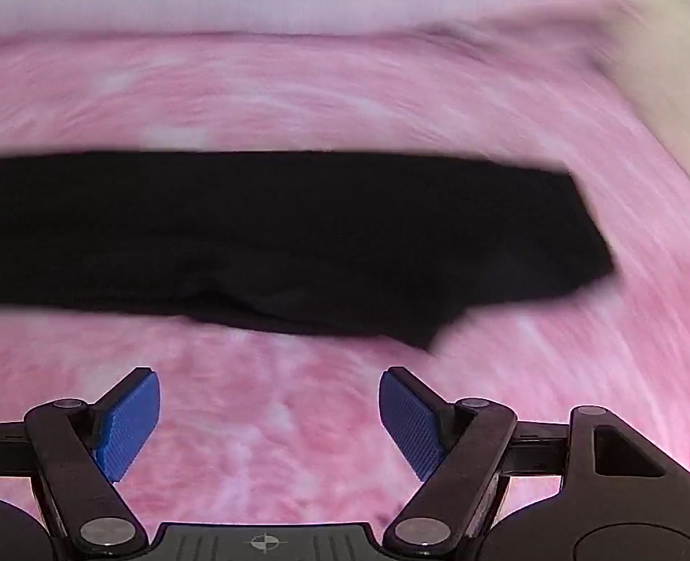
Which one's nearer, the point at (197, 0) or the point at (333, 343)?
I'd say the point at (333, 343).

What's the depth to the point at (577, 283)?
Around 61.0 cm.

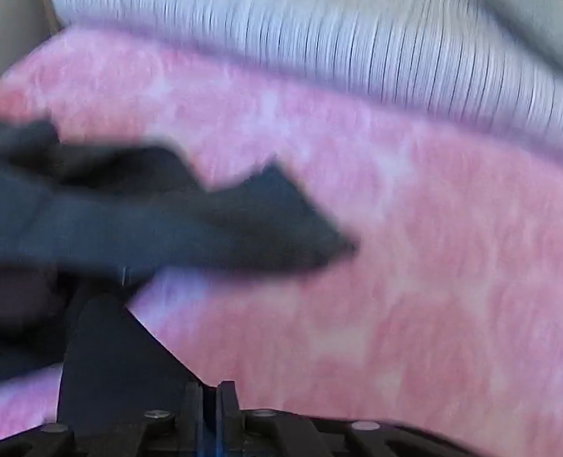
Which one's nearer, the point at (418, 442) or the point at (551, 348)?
I'd say the point at (418, 442).

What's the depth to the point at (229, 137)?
Around 55.9 cm.

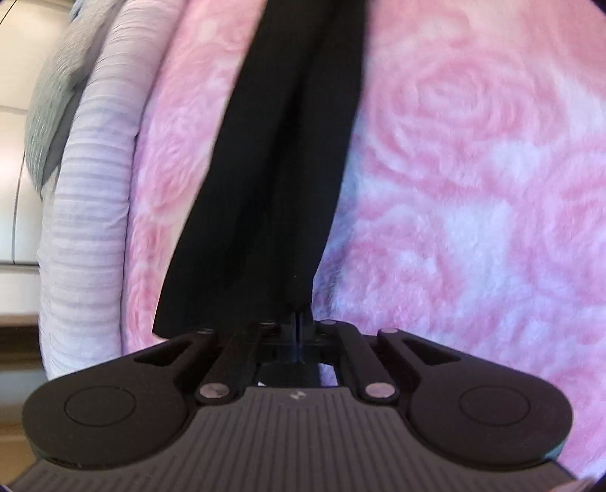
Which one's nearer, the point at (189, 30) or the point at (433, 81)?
I'd say the point at (433, 81).

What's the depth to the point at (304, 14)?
Around 15.0 cm.

